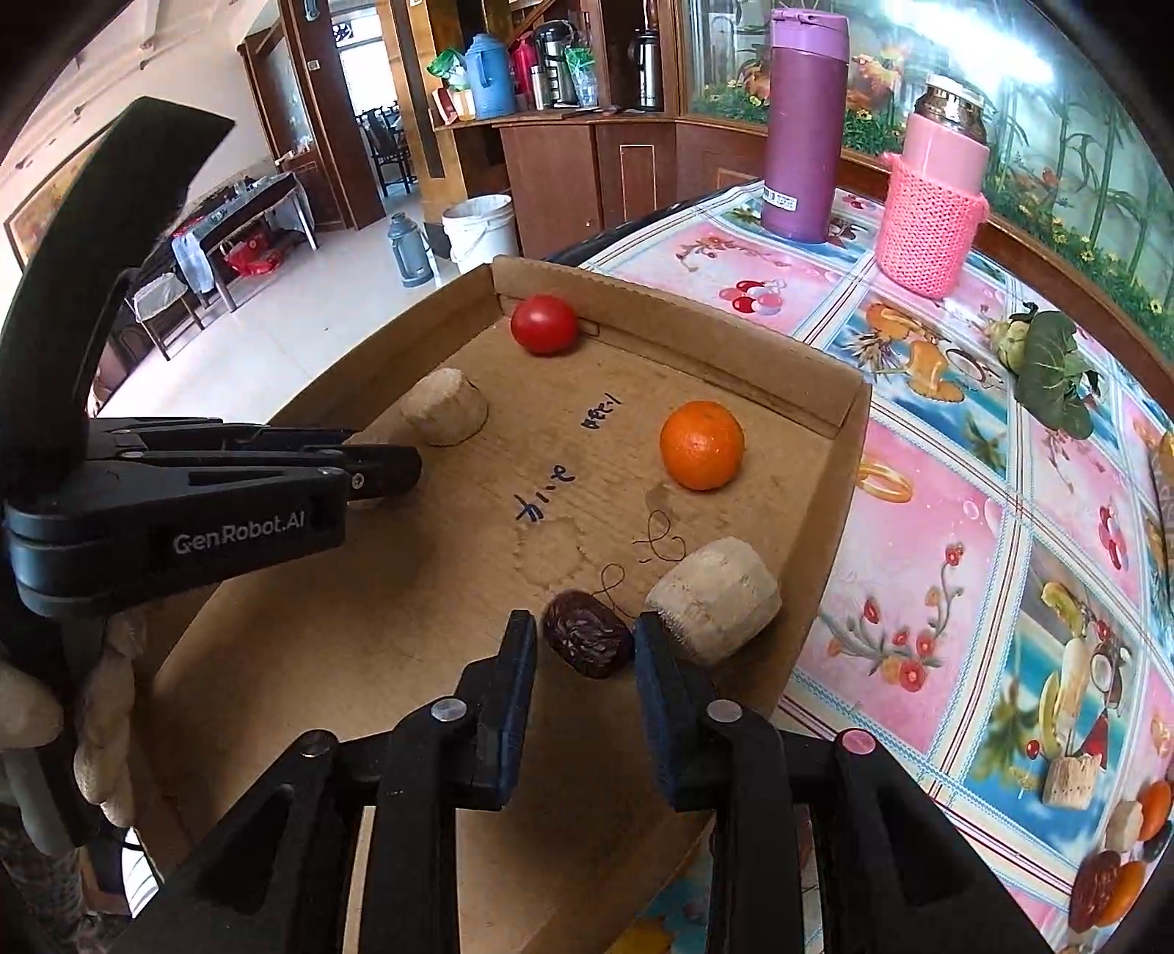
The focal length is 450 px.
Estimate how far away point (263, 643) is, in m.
0.141
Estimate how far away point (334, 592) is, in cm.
15.2
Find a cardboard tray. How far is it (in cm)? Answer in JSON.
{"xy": [830, 397], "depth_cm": 15.9}
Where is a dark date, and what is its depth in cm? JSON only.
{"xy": [589, 644], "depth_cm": 12.3}
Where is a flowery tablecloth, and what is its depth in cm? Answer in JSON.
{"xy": [954, 529], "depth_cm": 14.4}
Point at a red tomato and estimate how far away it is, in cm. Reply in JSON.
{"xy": [545, 325], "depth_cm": 20.1}
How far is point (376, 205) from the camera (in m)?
2.692
